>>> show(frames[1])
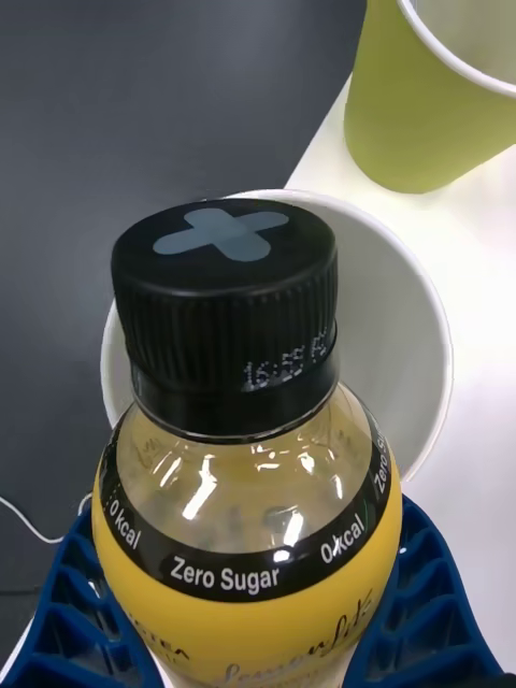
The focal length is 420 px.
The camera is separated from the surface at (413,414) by twenty-seven centimetres.
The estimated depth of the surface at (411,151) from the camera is thirty-eight centimetres.
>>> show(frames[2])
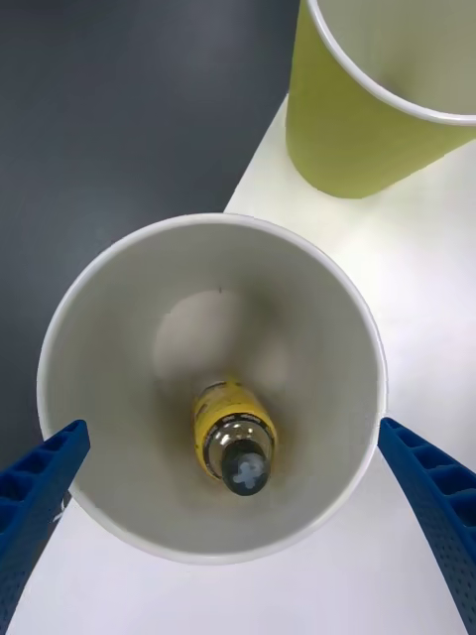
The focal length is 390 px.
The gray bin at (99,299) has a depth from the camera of twenty-six centimetres.
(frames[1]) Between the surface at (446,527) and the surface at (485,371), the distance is eighteen centimetres.
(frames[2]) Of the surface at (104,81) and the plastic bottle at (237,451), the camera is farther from the surface at (104,81).
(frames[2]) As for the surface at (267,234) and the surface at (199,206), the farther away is the surface at (199,206).
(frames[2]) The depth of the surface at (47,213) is forty-six centimetres.
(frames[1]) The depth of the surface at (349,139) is forty-five centimetres.
